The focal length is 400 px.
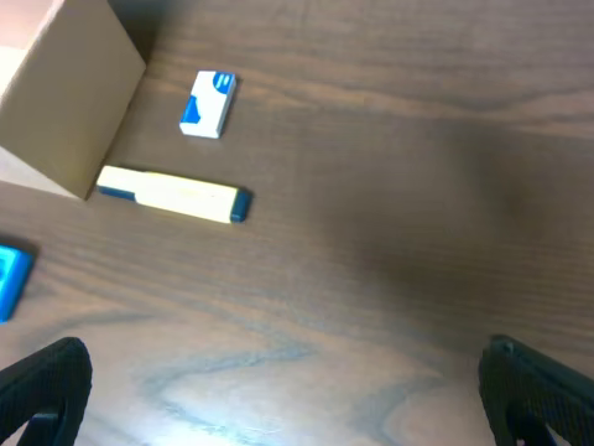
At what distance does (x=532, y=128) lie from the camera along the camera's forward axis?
0.969 ft

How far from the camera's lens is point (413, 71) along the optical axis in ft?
1.047

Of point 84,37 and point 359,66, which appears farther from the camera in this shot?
point 359,66

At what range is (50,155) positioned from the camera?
262 mm

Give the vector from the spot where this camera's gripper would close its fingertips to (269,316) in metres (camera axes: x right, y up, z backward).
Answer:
(-0.015, -0.028, -0.173)

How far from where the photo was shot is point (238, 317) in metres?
0.269

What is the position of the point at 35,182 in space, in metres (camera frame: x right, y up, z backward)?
(-0.195, 0.030, -0.290)

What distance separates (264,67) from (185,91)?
0.069m

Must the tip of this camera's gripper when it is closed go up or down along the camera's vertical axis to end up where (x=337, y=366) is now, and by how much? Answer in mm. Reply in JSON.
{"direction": "down", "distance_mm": 56}

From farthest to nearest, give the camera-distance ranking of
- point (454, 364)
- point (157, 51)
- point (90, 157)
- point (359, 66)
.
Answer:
point (157, 51) > point (359, 66) > point (90, 157) > point (454, 364)

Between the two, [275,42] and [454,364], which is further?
[275,42]

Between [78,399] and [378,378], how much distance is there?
197mm

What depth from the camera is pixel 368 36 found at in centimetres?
33.4

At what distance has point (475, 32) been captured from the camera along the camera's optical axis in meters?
0.326

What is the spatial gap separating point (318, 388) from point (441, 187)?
0.159 meters

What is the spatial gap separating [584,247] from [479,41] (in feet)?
0.574

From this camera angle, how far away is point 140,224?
0.297 m

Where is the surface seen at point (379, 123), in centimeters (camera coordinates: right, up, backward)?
(6.2, 7.6, -30.7)

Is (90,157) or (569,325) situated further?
(90,157)

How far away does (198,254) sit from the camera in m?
0.286

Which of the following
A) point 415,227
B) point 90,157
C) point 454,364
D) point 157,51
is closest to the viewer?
point 454,364

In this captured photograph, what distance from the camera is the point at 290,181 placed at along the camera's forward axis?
11.73 inches

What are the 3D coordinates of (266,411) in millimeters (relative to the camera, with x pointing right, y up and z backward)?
(-19, -117, -249)

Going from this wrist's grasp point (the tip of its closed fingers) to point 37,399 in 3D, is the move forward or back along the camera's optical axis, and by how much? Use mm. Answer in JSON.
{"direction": "back", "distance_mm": 20}

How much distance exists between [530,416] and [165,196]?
25.9cm

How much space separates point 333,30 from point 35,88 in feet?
0.758

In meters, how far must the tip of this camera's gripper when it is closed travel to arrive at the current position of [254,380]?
0.175
